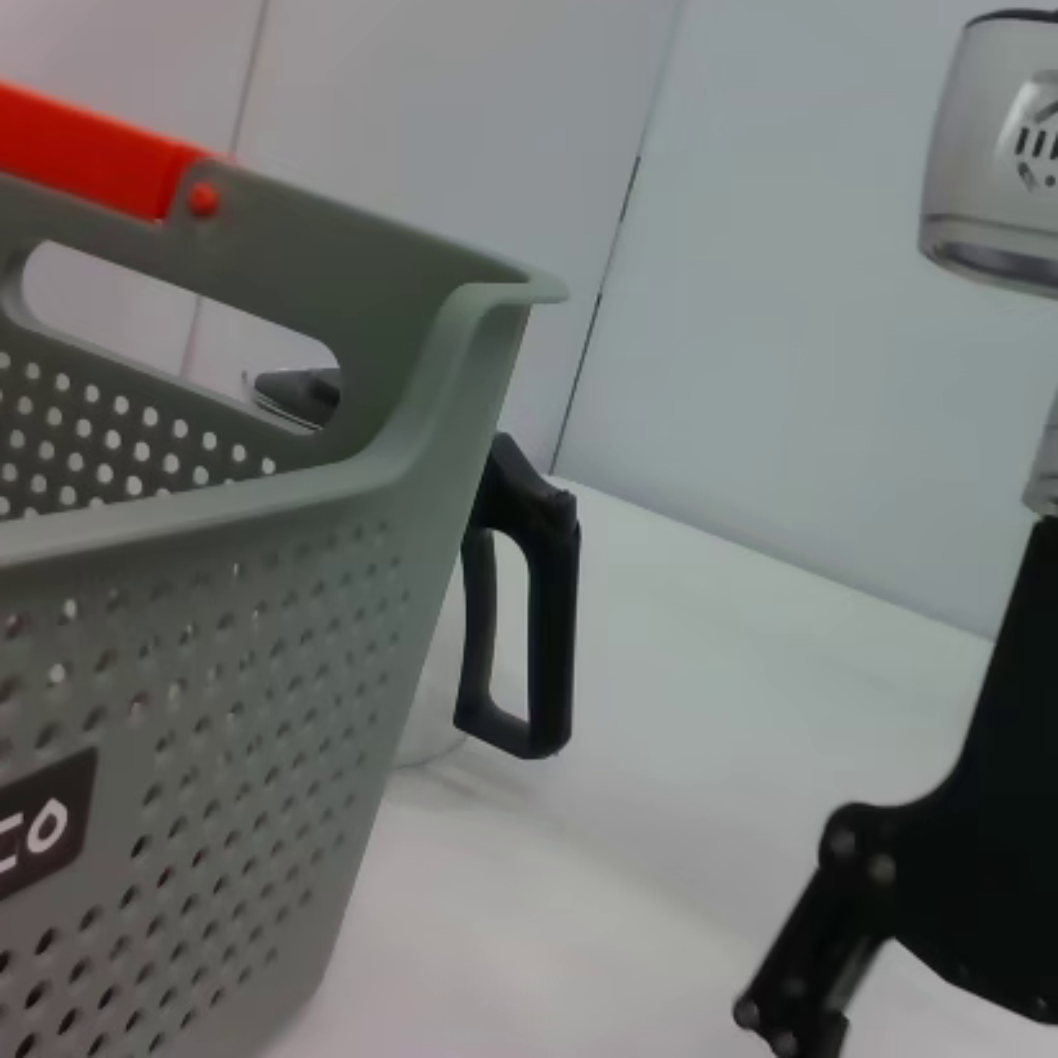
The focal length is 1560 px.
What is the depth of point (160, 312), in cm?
62.6
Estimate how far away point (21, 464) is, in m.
0.44
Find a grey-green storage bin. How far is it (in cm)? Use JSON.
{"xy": [173, 619], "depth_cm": 26.3}
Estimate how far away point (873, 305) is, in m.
0.91
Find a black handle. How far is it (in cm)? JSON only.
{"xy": [516, 503], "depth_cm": 50.4}
